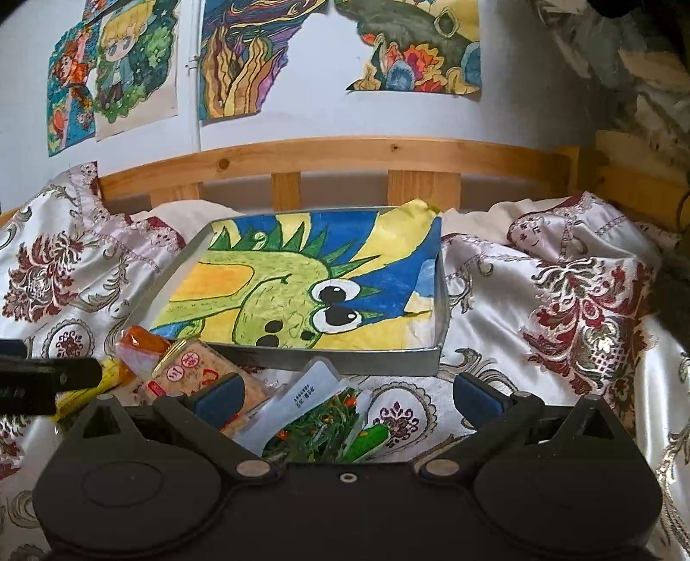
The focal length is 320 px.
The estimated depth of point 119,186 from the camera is 19.5in.
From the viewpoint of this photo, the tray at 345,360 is 9.8in away.
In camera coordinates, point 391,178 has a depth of 18.2in.
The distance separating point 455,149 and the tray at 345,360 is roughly 14.4in.
